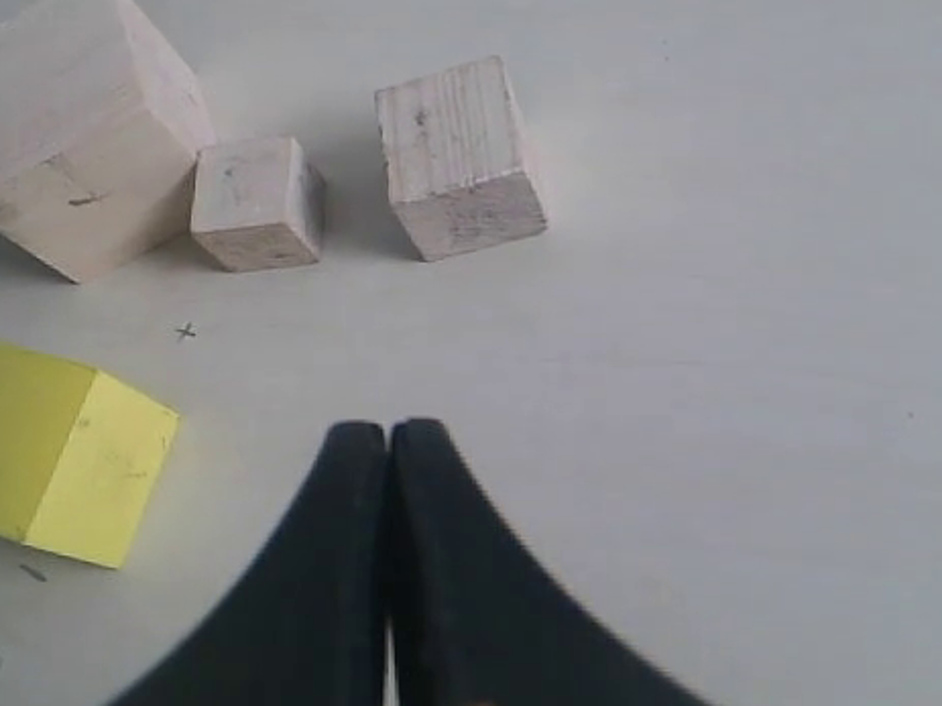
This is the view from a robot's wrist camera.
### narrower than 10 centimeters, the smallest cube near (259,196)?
yep

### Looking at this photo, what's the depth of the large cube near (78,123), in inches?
It's about 14.7 inches away.

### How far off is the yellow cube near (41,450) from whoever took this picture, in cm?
It's 33.6 centimeters away.

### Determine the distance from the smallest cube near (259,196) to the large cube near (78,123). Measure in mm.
Around 72 millimeters, point to point.

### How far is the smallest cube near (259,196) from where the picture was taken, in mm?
380 millimeters, roughly.

